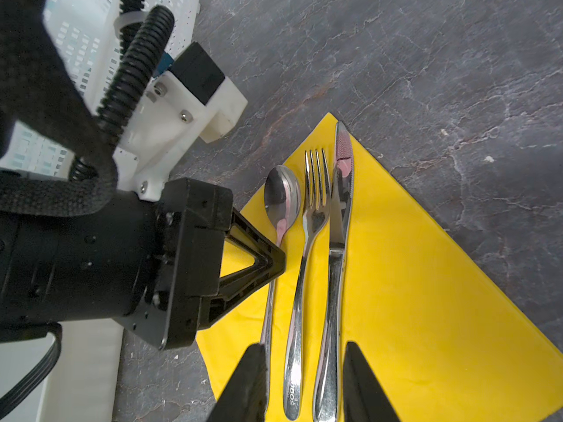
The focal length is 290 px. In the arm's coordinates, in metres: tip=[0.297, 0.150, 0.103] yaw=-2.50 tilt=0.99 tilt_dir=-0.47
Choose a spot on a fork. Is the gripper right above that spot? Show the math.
Fork: at (311, 226)
Spot straight below the gripper: (390, 346)
Offset right in the image ≈ -0.049 m
Offset up in the image ≈ 0.073 m
Image right, in the arm's axes = (cos(yaw), sin(yaw)) = (cos(-2.50), sin(-2.50)) = (-0.801, -0.598)
Image up, in the arm's axes = (-sin(yaw), cos(yaw)) = (0.598, -0.801)
Move = offset right × image right + offset up × image up = -0.049 × (-0.801, -0.598) + 0.073 × (0.598, -0.801) = (0.083, -0.029) m
Target = tip + move = (0.297, 0.150) + (0.083, -0.029) = (0.380, 0.121) m
Length of the move = √(0.083² + (-0.029)²) = 0.088 m
Lined up (within 0.02 m)? 0.088 ≥ 0.02, so no
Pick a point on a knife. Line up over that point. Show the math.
Knife: at (338, 241)
Spot straight below the gripper: (390, 346)
Offset right in the image ≈ -0.028 m
Offset up in the image ≈ 0.060 m
Image right, in the arm's axes = (cos(yaw), sin(yaw)) = (cos(-2.50), sin(-2.50)) = (-0.801, -0.598)
Image up, in the arm's axes = (-sin(yaw), cos(yaw)) = (0.598, -0.801)
Move = offset right × image right + offset up × image up = -0.028 × (-0.801, -0.598) + 0.060 × (0.598, -0.801) = (0.058, -0.031) m
Target = tip + move = (0.297, 0.150) + (0.058, -0.031) = (0.355, 0.119) m
Length of the move = √(0.058² + (-0.031)²) = 0.066 m
Lined up before moving (within 0.02 m)? 0.066 ≥ 0.02, so no
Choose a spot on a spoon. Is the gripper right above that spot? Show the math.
Spoon: at (281, 200)
Spot straight below the gripper: (390, 346)
Offset right in the image ≈ -0.071 m
Offset up in the image ≈ 0.094 m
Image right, in the arm's axes = (cos(yaw), sin(yaw)) = (cos(-2.50), sin(-2.50)) = (-0.801, -0.598)
Image up, in the arm's axes = (-sin(yaw), cos(yaw)) = (0.598, -0.801)
Move = offset right × image right + offset up × image up = -0.071 × (-0.801, -0.598) + 0.094 × (0.598, -0.801) = (0.113, -0.033) m
Target = tip + move = (0.297, 0.150) + (0.113, -0.033) = (0.410, 0.117) m
Length of the move = √(0.113² + (-0.033)²) = 0.118 m
Lined up (within 0.02 m)? 0.118 ≥ 0.02, so no
